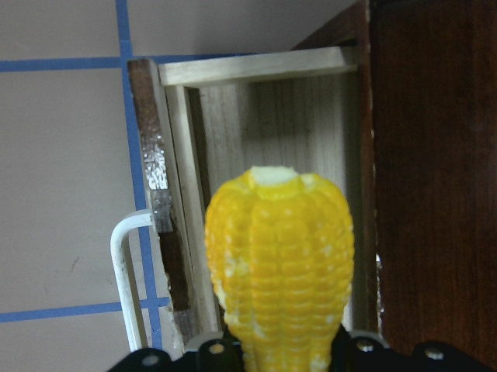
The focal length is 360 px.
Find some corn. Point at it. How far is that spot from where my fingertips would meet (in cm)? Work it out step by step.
Where the fingertips would meet: pixel (278, 316), depth ≈ 16.0 cm
Corn: pixel (280, 235), depth ≈ 10.2 cm
Forward = object depth - fingertip depth = 10.2 - 16.0 = -5.8 cm
Right of the fingertips ≈ -0.4 cm
Down from the fingertips ≈ -4.4 cm
Distance = √(forward² + right² + down²) = √((-5.8)² + (-0.4)² + (-4.4)²) = 7.3 cm
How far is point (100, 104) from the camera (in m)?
0.33
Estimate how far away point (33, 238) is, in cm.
34.8
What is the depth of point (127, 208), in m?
0.35
